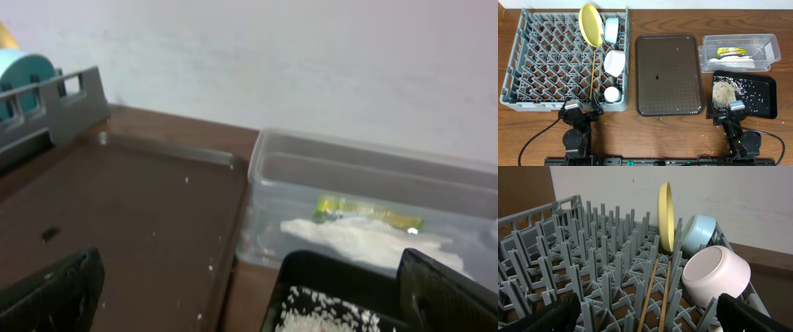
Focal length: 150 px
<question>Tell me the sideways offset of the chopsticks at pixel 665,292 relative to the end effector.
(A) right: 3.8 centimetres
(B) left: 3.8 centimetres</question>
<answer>(A) right: 3.8 centimetres</answer>
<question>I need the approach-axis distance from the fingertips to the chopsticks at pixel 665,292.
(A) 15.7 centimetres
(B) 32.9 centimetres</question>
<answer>(A) 15.7 centimetres</answer>
